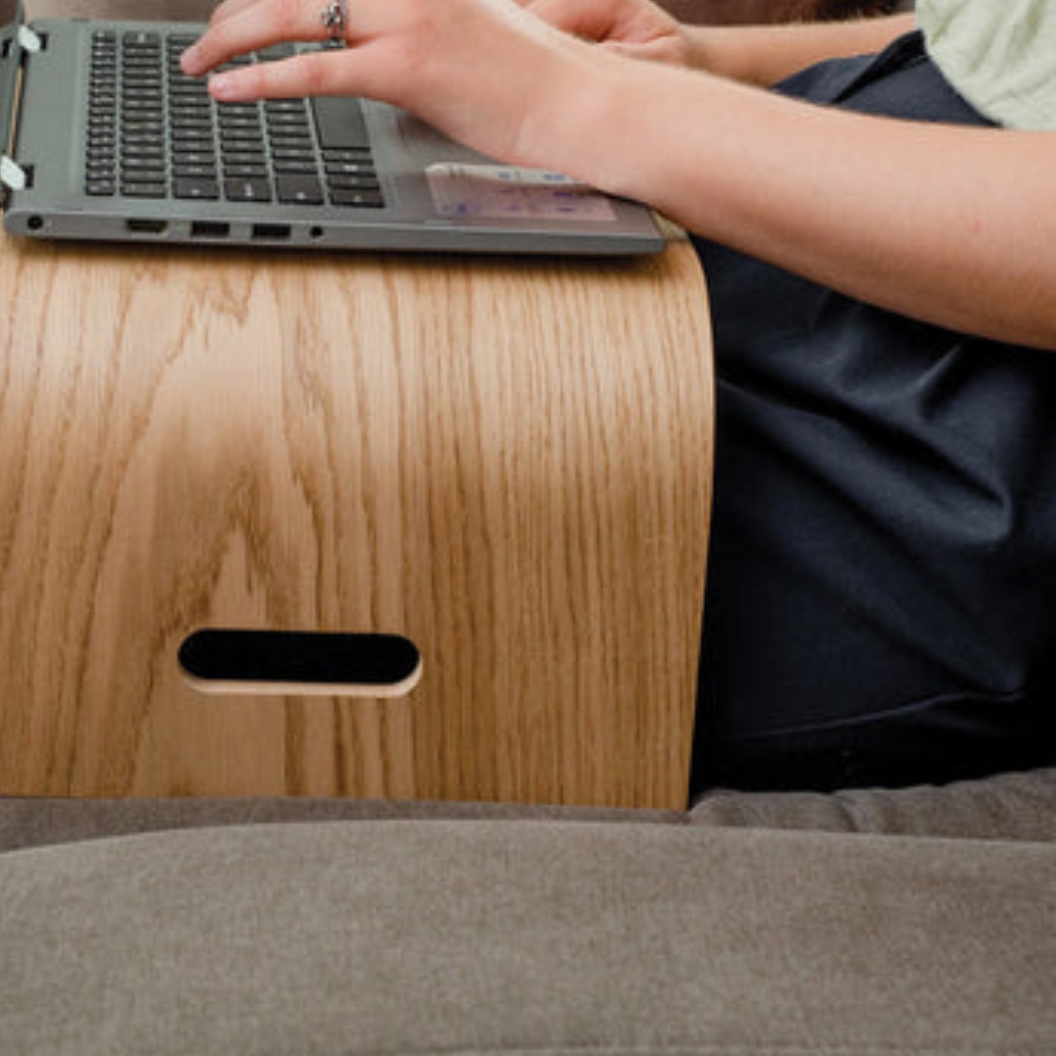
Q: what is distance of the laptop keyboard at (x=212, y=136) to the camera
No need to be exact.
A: 100 centimetres
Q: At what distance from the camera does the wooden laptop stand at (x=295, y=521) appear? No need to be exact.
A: 90 centimetres
